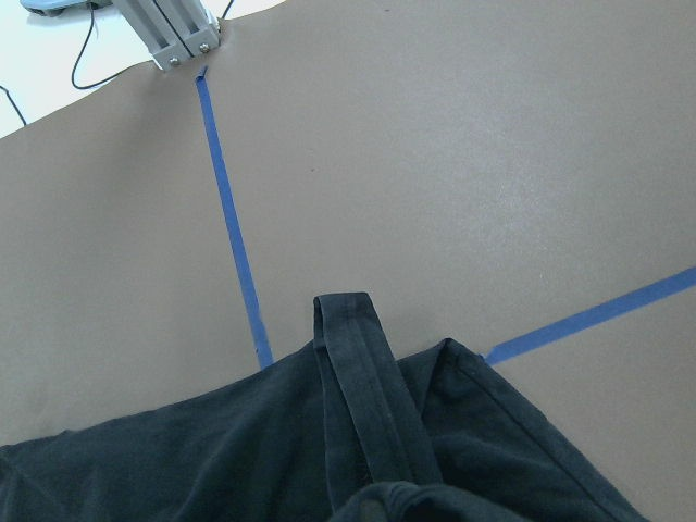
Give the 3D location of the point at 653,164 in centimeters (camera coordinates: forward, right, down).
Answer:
(32.2, 19.5, -6.1)

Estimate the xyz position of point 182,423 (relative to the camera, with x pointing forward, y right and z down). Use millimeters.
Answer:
(322, -107, 105)

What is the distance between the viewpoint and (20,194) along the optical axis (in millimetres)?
481

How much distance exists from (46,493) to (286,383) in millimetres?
174

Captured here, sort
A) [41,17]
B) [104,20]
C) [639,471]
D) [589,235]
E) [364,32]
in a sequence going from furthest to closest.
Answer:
[41,17]
[104,20]
[364,32]
[589,235]
[639,471]

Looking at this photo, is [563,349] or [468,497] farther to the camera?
[563,349]

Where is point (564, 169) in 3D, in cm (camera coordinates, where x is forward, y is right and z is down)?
(33.8, 14.5, -6.1)

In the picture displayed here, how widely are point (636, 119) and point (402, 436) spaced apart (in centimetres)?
26.1

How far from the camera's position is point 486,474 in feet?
0.861

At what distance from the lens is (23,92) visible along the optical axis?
2.454ft

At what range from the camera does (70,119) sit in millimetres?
510

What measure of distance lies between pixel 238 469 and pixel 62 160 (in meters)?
0.358

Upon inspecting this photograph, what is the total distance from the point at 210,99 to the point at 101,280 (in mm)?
189

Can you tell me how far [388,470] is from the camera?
0.265 m

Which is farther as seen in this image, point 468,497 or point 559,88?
point 559,88

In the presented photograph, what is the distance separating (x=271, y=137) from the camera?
42.4cm

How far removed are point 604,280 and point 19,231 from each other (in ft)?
1.576

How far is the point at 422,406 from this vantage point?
0.289 meters

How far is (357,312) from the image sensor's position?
0.320 m

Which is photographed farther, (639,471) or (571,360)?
(571,360)

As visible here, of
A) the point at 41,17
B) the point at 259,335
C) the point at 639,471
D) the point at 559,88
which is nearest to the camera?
the point at 639,471

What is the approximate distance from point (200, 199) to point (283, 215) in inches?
3.14

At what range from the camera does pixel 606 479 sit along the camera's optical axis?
0.255 metres
